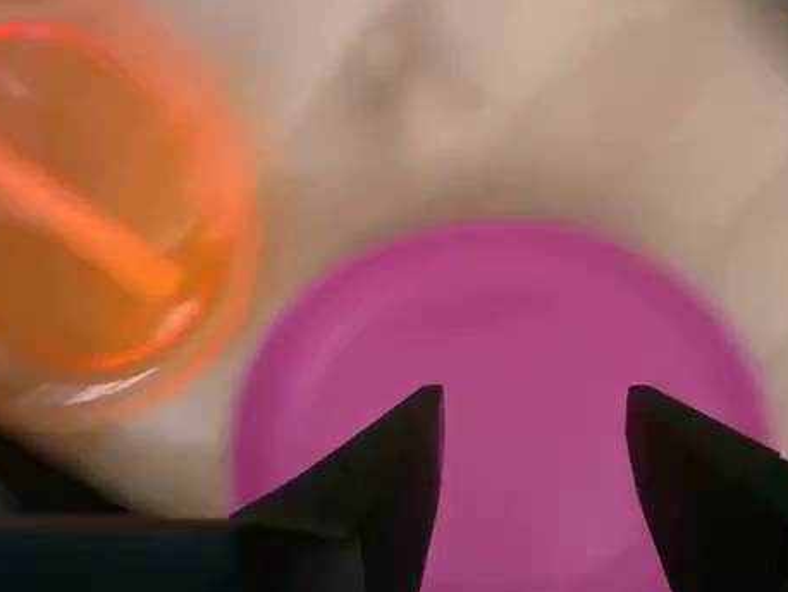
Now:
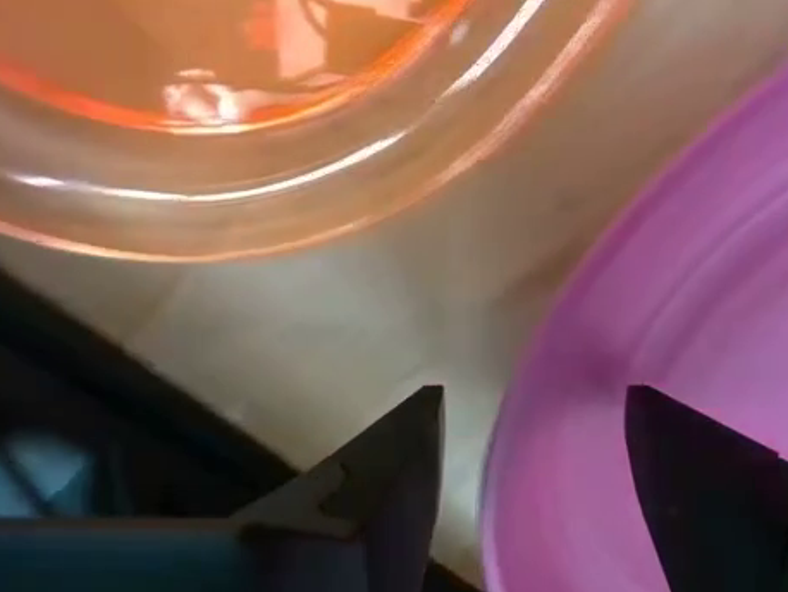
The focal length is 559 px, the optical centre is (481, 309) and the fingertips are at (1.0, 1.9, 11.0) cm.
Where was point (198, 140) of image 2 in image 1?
[111, 369]
